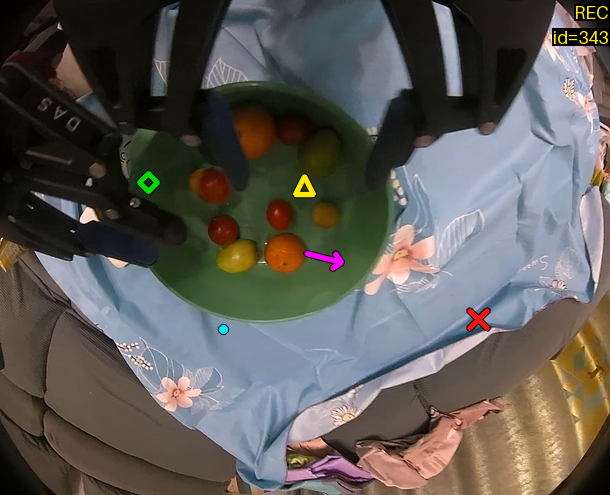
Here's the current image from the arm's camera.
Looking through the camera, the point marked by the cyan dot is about 34.6 cm away.
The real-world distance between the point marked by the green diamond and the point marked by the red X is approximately 58.1 cm.
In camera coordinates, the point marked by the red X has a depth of 37.8 cm.
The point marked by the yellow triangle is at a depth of 22.0 cm.
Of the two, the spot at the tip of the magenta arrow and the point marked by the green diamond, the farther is the spot at the tip of the magenta arrow.
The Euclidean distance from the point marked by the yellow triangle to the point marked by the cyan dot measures 26.5 cm.
